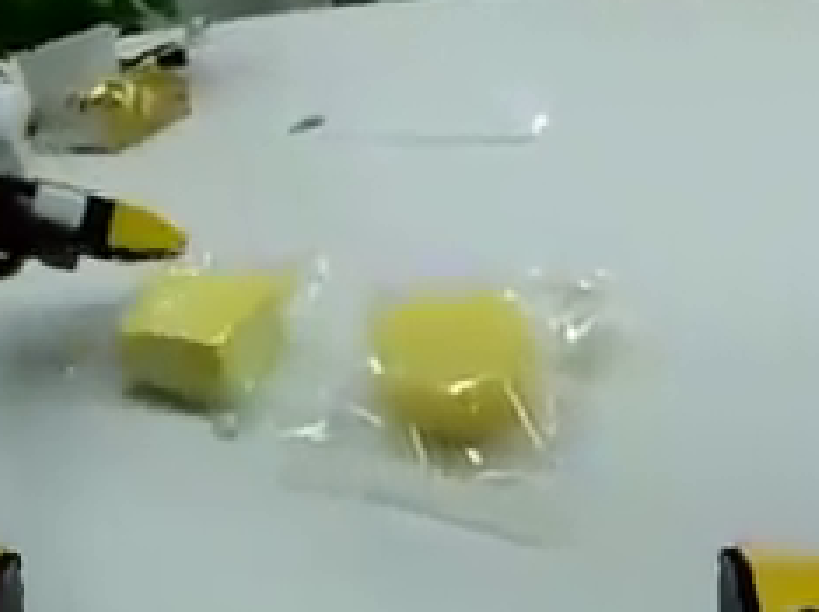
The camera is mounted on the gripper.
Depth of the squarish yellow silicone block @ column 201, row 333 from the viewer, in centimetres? 38.5 centimetres.
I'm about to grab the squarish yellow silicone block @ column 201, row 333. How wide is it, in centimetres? 9.1 centimetres.
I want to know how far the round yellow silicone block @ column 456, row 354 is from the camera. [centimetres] 33.1 centimetres.
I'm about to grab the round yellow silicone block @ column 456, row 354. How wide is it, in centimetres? 7.5 centimetres.
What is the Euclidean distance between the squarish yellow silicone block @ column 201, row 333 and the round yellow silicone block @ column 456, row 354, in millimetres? 139 millimetres.
